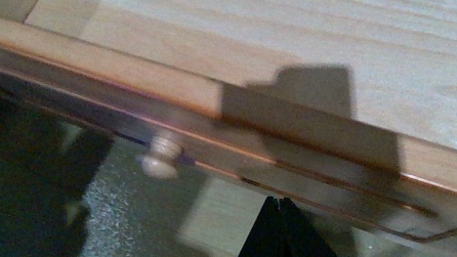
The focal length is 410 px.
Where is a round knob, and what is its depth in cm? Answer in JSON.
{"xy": [158, 162], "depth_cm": 21.9}
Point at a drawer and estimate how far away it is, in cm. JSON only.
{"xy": [342, 44], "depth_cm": 27.0}
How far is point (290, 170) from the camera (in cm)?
18.9
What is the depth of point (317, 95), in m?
0.259
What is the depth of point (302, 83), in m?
0.264
